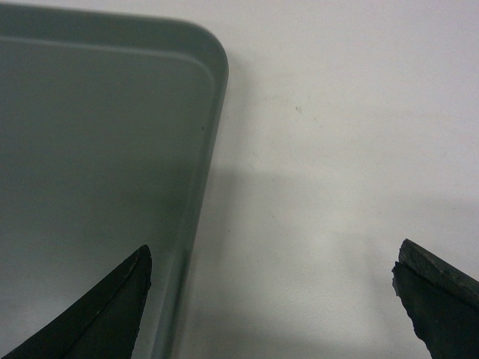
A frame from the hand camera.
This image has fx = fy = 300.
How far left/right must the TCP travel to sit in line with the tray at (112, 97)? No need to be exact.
Left 8 centimetres

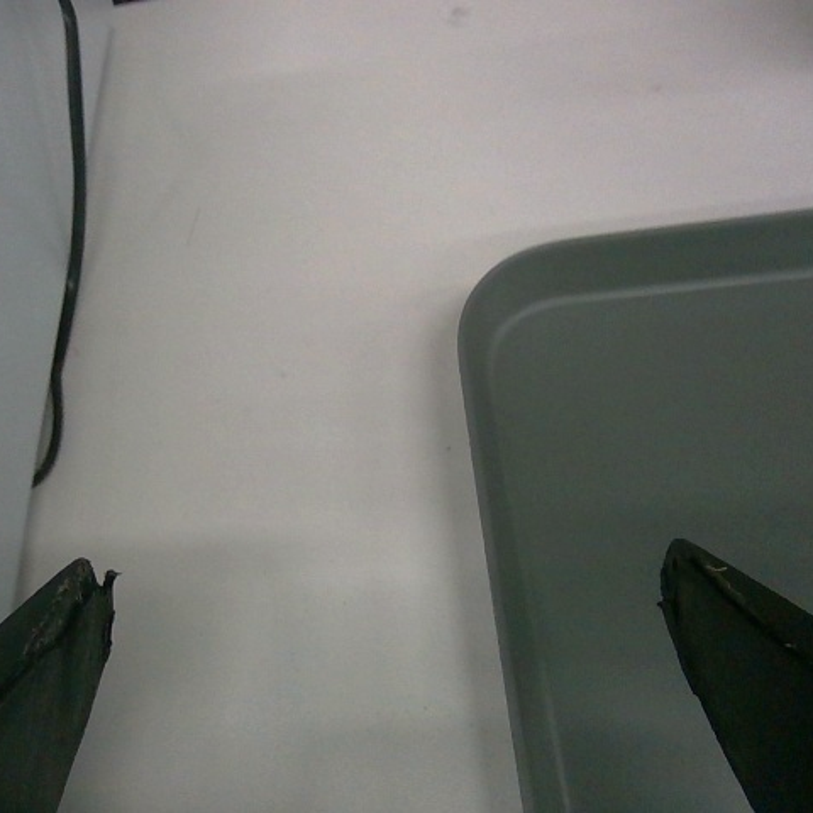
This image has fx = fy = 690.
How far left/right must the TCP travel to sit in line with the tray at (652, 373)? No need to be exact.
Right 8 centimetres

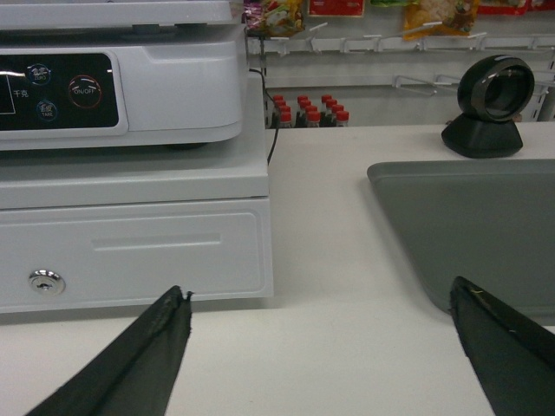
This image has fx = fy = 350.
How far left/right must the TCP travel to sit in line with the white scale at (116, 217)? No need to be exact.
Left 11 centimetres

